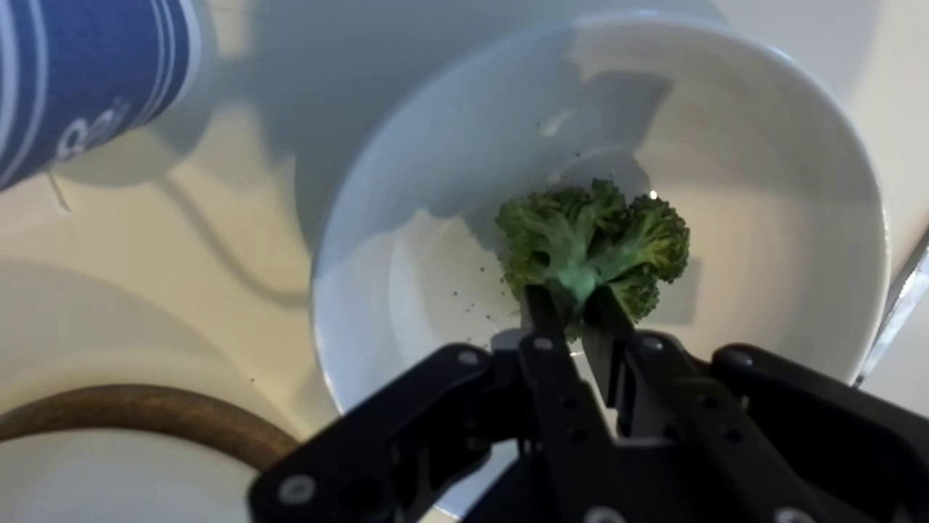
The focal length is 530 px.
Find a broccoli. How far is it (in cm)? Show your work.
Pixel: (595, 243)
Edge pixels: (505, 280), (688, 227)
Apparent span = √((688 - 505)² + (280 - 227)²) = 191 px
Physical span ≈ 6.4 cm
Distance from the camera = focal length · physical span / apparent span = 530 · 6.4 / 191 = 17.8 cm
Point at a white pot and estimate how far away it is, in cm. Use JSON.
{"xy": [124, 479], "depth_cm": 17.7}
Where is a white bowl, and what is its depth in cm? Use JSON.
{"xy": [784, 211], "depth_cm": 18.4}
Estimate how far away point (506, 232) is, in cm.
18.8
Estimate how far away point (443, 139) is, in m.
0.171
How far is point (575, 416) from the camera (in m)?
0.094
